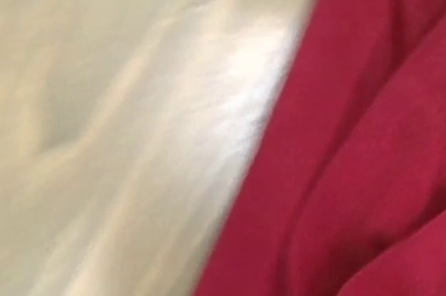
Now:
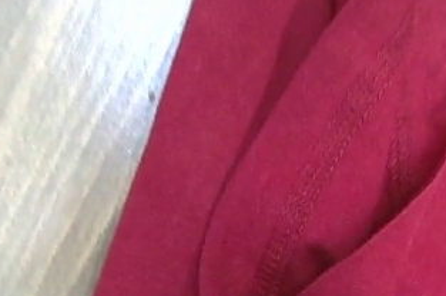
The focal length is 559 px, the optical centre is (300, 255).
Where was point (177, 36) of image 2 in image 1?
[279, 78]
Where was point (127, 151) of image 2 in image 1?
[238, 160]
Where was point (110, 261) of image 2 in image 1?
[219, 241]
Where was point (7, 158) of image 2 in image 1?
[152, 160]
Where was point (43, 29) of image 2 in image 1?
[185, 70]
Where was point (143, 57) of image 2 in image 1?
[254, 93]
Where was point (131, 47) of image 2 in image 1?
[246, 85]
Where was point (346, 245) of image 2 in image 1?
[401, 241]
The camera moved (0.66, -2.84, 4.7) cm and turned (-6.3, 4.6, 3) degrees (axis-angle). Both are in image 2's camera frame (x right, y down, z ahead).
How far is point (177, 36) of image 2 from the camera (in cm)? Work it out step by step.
In image 1: (279, 78)
Lens distortion: small
With the camera's turn undone = (279, 78) rotated by (6.3, -4.6, -3) degrees = (221, 9)
Shift in x = 221 - 177 = 44 px
Pixels from centre = 221 - 300 = -79 px
Depth = (focal length · move right - pixels from centre · move ahead) / shift = (559 · 0.66 - (-79) · 4.7) / 44 = (368.94 - (-371.3)) / 44 = 740.24 / 44 = 16.8 cm
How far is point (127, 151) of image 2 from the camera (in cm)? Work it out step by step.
In image 1: (238, 160)
Lens distortion: small
With the camera's turn undone = (238, 160) rotated by (6.3, -4.6, -3) degrees = (183, 98)
Shift in x = 183 - 127 = 56 px
Pixels from centre = 183 - 300 = -117 px
Depth = (focal length · move right - pixels from centre · move ahead) / shift = (559 · 0.66 - (-117) · 4.7) / 56 = (368.94 - (-549.9)) / 56 = 918.84 / 56 = 16.4 cm
